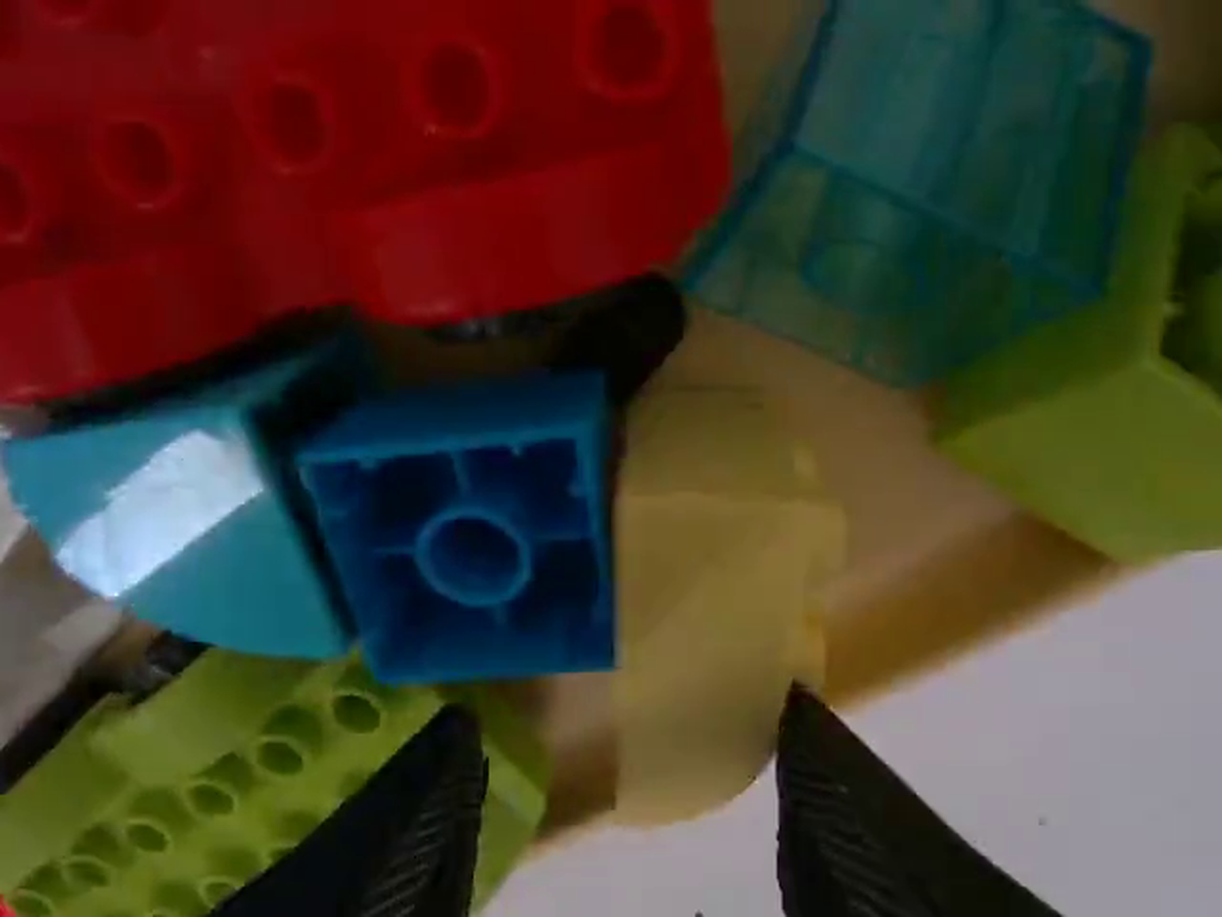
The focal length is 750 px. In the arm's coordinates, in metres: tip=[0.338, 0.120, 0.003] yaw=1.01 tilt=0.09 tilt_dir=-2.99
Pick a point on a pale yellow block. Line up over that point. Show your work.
Pale yellow block: at (707, 595)
Where the gripper would land: (631, 736)
Offset right in the image ≈ 0.008 m
Offset up in the image ≈ 0.024 m
Image right, in the arm's axes = (cos(yaw), sin(yaw)) = (cos(1.01), sin(1.01)) = (0.532, 0.847)
Image up, in the arm's axes = (-sin(yaw), cos(yaw)) = (-0.847, 0.532)
Move = offset right × image right + offset up × image up = 0.008 × (0.532, 0.847) + 0.024 × (-0.847, 0.532) = (-0.016, 0.020) m
Target = tip + move = (0.338, 0.120) + (-0.016, 0.020) = (0.322, 0.140) m
Length of the move = √((-0.016)² + 0.020²) = 0.026 m
Lined up already (within 0.02 m)? 0.026 ≥ 0.02, so no
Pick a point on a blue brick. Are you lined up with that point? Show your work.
Blue brick: at (463, 533)
Where the gripper would land: (631, 736)
Offset right in the image ≈ -0.019 m
Offset up in the image ≈ 0.028 m
Image right, in the arm's axes = (cos(yaw), sin(yaw)) = (cos(1.01), sin(1.01)) = (0.532, 0.847)
Image up, in the arm's axes = (-sin(yaw), cos(yaw)) = (-0.847, 0.532)
Move = offset right × image right + offset up × image up = -0.019 × (0.532, 0.847) + 0.028 × (-0.847, 0.532) = (-0.034, -0.001) m
Target = tip + move = (0.338, 0.120) + (-0.034, -0.001) = (0.304, 0.119) m
Length of the move = √((-0.034)² + (-0.001)²) = 0.034 m
Lined up (within 0.02 m)? 0.034 ≥ 0.02, so no
